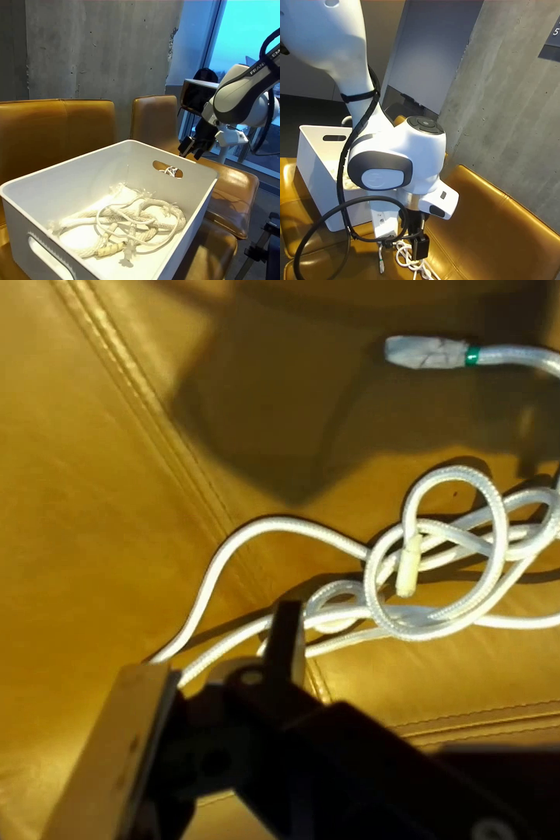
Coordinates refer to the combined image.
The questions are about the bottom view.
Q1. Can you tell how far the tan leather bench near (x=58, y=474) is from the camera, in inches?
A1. about 10.1 in

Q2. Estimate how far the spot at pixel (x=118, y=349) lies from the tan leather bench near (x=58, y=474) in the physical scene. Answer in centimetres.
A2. about 6.2 cm

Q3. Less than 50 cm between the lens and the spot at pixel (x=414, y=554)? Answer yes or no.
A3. yes

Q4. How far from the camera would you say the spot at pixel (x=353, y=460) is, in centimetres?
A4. about 24.1 cm

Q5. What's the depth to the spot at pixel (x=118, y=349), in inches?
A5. about 8.9 in

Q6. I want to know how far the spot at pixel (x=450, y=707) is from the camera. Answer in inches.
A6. about 12.0 in

